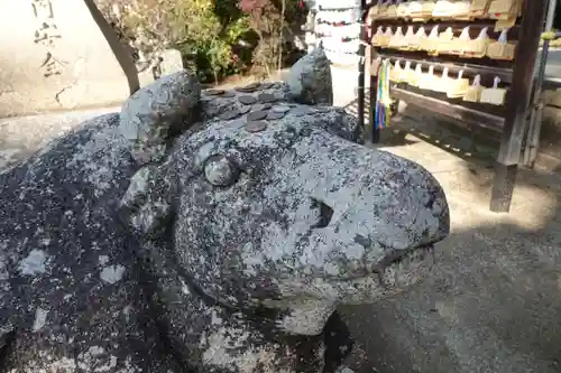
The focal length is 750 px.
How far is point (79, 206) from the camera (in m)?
1.574
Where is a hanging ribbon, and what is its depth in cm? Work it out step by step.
Location: (383, 96)
Edge pixels: (380, 129), (384, 61)
Size in the image = sqrt((384 - 380)^2 + (129 - 61)^2) = 68 px
True size ≈ 43.2 cm
Depth = focal length * true size / size in the image = 750 * 43.2 / 68 = 476.5 cm
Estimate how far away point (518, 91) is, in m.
3.412
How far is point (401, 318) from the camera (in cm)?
276.6
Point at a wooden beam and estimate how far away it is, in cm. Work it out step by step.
Location: (450, 110)
Edge pixels: (392, 92), (502, 126)
Size in the image = sqrt((502 - 392)^2 + (126 - 92)^2) = 115 px
True size ≈ 60.2 cm
Depth = focal length * true size / size in the image = 750 * 60.2 / 115 = 392.6 cm
